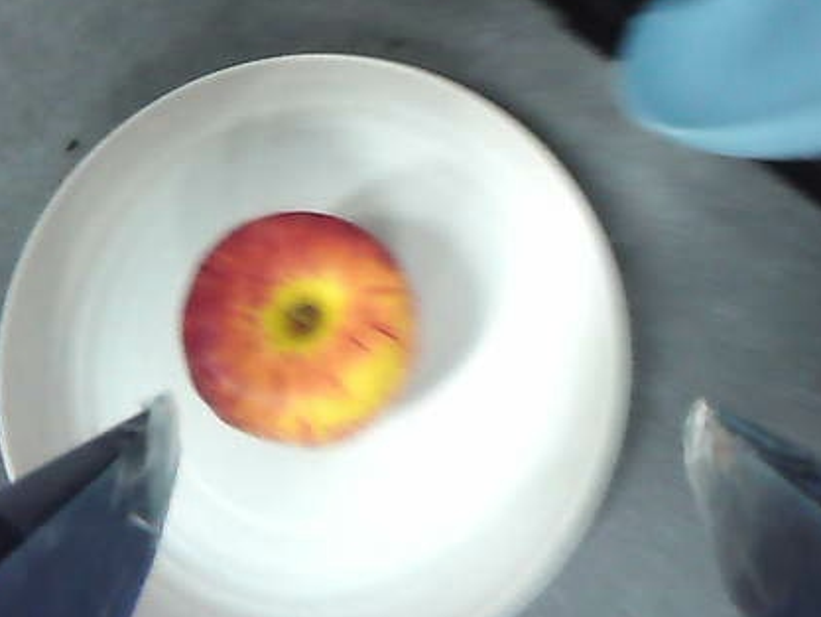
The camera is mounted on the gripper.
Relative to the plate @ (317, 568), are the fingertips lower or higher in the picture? The fingertips are higher in the picture.
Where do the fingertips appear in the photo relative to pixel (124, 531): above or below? The fingertips appear above pixel (124, 531) in the photo.
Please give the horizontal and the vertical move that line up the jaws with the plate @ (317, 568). Go 3.8 centimeters to the left and 12.6 centimeters down.
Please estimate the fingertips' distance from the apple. About 11.3 centimeters straight-line.
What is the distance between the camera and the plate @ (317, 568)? Roughly 28.8 centimeters.
